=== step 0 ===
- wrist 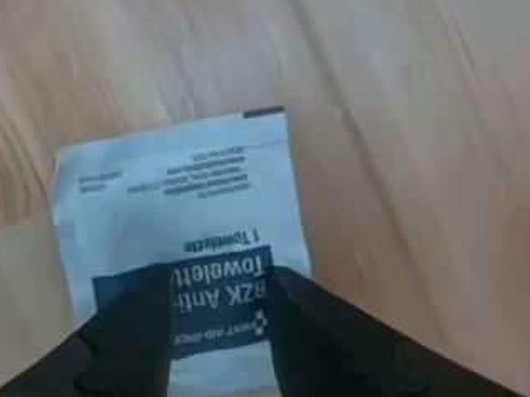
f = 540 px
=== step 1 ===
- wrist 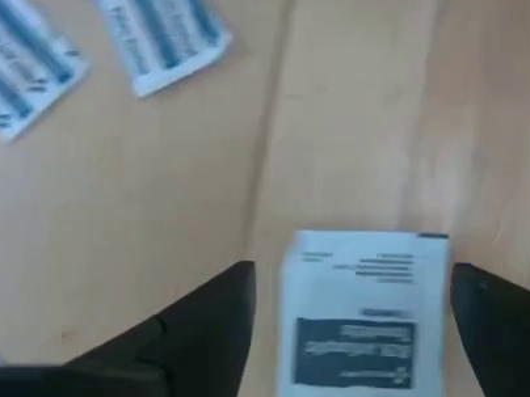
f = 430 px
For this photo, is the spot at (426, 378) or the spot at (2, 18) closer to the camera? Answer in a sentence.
The spot at (426, 378) is closest.
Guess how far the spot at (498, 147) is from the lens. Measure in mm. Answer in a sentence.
It's 124 millimetres away.
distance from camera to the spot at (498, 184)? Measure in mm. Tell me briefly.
Depth: 123 millimetres.
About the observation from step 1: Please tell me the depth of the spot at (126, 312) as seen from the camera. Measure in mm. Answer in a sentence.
The camera is 131 millimetres from the spot at (126, 312).
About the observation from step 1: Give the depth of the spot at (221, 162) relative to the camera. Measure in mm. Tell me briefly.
Roughly 131 millimetres from the viewpoint.
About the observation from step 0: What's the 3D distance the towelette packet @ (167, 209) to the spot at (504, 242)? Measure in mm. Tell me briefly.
Best guess: 64 millimetres.
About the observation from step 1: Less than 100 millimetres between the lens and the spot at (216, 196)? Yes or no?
no
